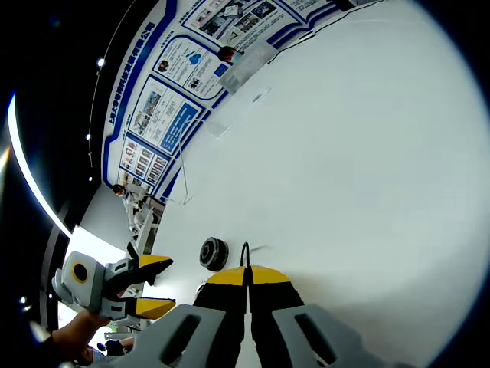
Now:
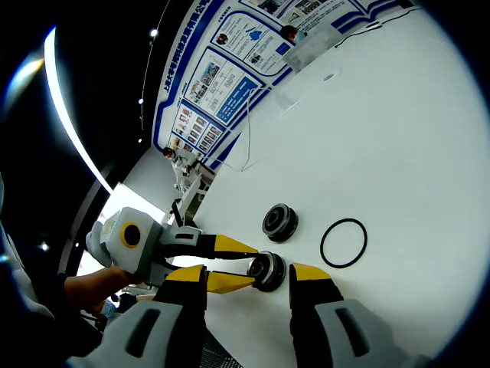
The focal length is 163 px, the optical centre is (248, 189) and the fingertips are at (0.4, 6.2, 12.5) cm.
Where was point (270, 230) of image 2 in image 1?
[205, 262]
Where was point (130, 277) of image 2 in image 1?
[96, 318]
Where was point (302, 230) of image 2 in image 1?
[233, 256]
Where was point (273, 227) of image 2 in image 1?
[207, 259]
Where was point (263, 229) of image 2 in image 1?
[200, 262]
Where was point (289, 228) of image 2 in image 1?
[221, 257]
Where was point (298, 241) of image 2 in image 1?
[230, 267]
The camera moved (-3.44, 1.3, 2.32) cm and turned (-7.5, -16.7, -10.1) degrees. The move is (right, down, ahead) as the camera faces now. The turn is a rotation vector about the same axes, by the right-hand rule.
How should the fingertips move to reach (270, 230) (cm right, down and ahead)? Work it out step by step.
In image 1: (205, 262)
Lens distortion: too large to triangulate
Depth by eye: about 17.7 cm
Right of the camera = (x - centre x) * depth / focal length = (270 - 248) * 17.7 / 163 = 2.4 cm
Down from the camera = (y - centre y) * depth / focal length = (230 - 189) * 17.7 / 163 = 4.5 cm
Offset = (right, down, depth) - fingertips = (2.4, 4.5, 17.7) - (0.4, 6.2, 12.5) = (2.0, -1.7, 5.2) cm
Between the fingers? no
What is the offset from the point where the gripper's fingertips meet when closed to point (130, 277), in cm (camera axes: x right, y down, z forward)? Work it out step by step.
In image 1: (96, 318)
Lens distortion: too large to triangulate
Depth by eye: about 13.5 cm
Right of the camera: about -14.2 cm
Down from the camera: about 10.6 cm
Offset = (right, down, depth) - fingertips = (-14.2, 10.6, 13.5) - (0.4, 6.2, 12.5) = (-14.6, 4.4, 1.0) cm
Between the fingers? no
